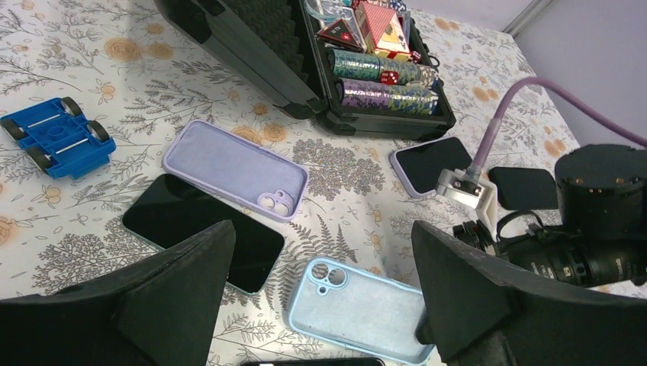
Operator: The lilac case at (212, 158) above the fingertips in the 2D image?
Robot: yes
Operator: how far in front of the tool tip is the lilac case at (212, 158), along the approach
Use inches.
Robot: 6.9
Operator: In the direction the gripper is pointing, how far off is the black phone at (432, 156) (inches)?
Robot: 10.5
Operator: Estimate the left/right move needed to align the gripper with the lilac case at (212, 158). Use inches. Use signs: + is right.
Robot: -4.8
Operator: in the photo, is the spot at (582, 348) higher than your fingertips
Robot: no
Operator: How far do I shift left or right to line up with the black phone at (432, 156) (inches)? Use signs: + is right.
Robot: 6.4
